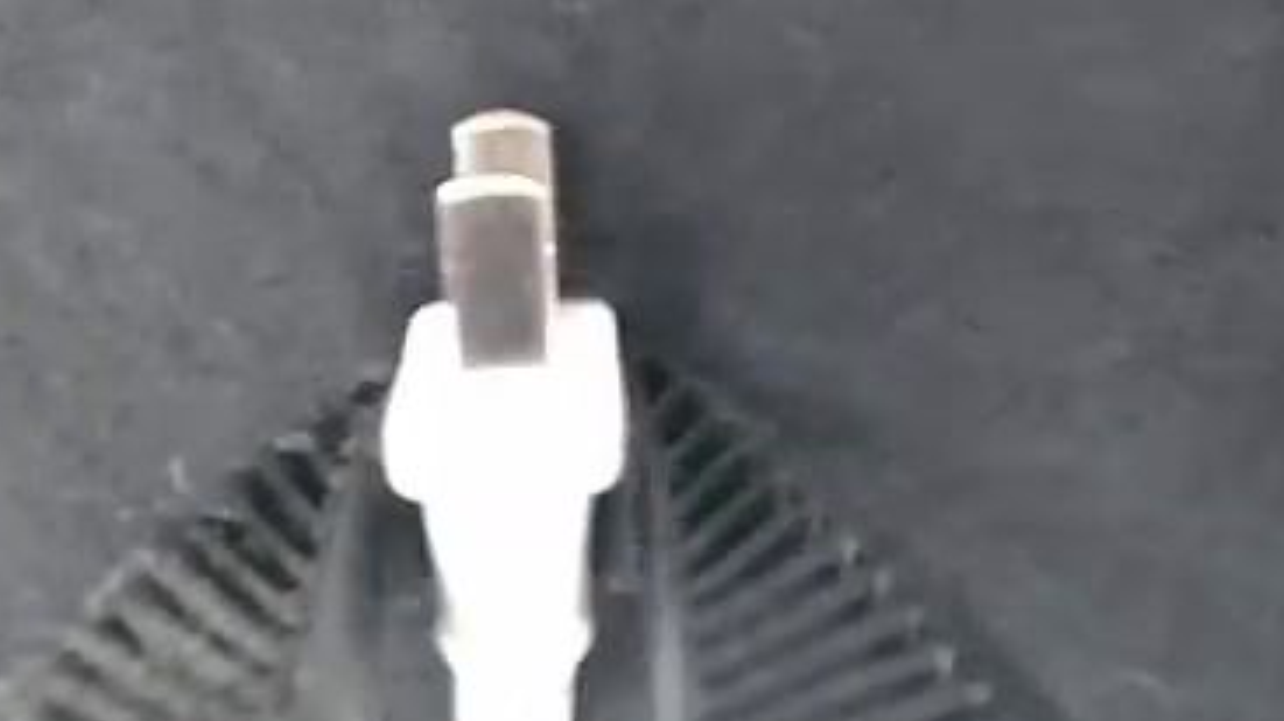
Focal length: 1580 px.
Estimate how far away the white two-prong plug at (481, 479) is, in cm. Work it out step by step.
Physical span: about 1.5 cm
Opposite edges: (382, 461), (592, 500)
Span in pixels = sqrt((592 - 382)^2 + (500 - 461)^2) = 214 px
Depth = focal length * physical span / span in pixels = 1580 * 1.5 / 214 = 11.1 cm
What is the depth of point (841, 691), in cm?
9.1
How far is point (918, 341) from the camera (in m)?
0.113
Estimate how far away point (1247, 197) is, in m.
0.109
